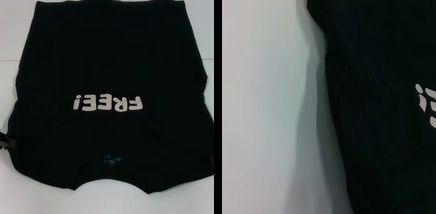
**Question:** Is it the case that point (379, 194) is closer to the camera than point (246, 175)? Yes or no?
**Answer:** no

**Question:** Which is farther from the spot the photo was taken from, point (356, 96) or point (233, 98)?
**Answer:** point (356, 96)

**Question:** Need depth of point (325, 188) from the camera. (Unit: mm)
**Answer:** 205

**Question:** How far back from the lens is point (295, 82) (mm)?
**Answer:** 219

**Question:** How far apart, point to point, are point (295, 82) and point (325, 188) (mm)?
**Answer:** 86

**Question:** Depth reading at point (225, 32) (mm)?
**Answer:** 194

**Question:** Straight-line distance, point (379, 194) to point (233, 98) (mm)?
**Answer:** 135

